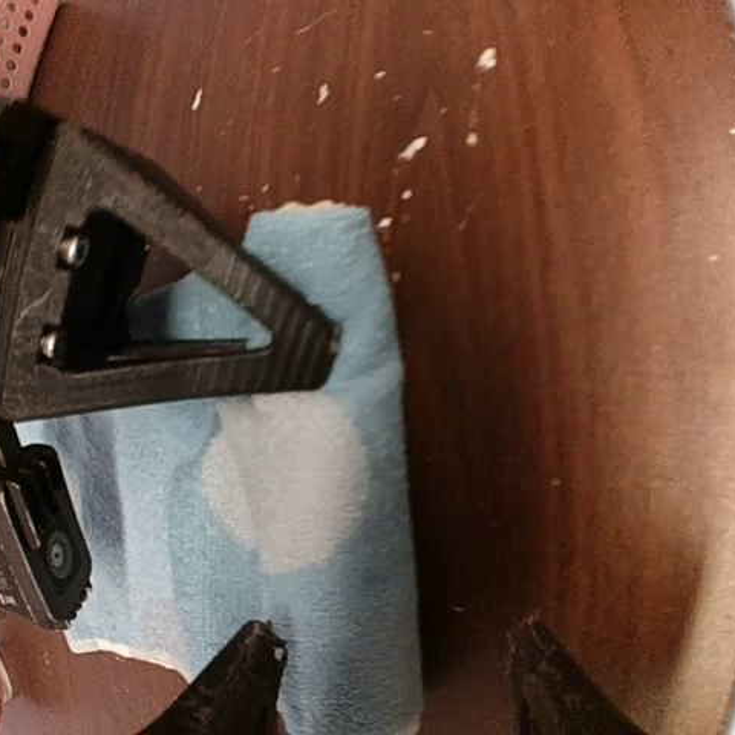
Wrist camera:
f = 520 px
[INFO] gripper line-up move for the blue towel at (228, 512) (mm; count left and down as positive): 44, 0
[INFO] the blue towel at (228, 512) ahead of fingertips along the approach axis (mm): 43
